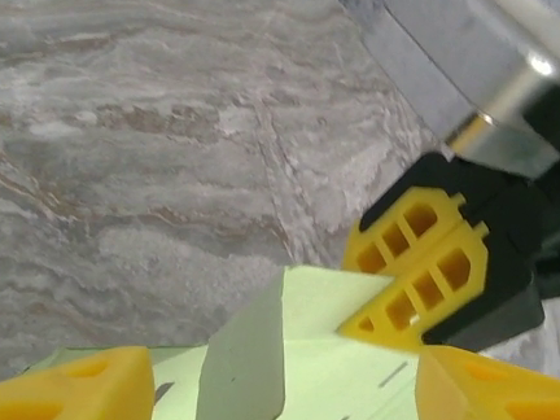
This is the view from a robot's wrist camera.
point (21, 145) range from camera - 36.3cm
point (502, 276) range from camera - 14.1cm
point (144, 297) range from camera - 35.7cm
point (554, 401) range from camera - 7.1cm
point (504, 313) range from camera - 14.7cm
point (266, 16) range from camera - 63.3cm
